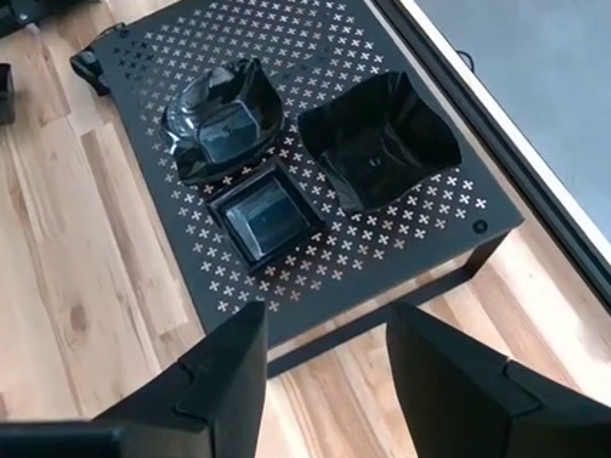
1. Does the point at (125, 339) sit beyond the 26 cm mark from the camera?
yep
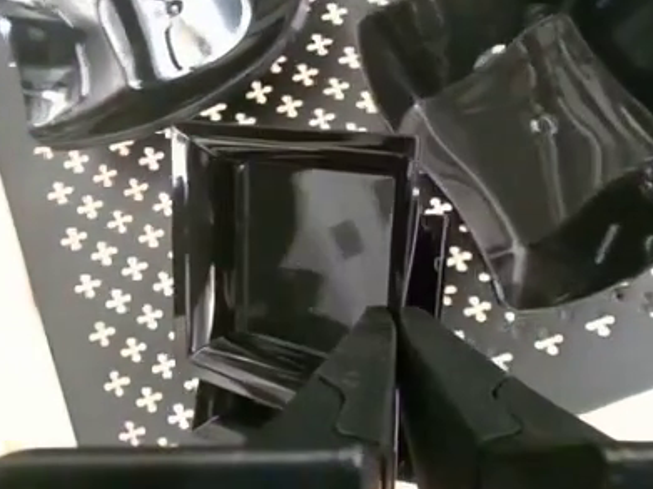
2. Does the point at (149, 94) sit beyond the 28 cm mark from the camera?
nope
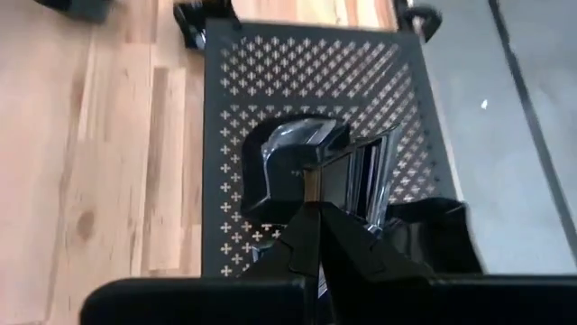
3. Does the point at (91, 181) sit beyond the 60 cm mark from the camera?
nope
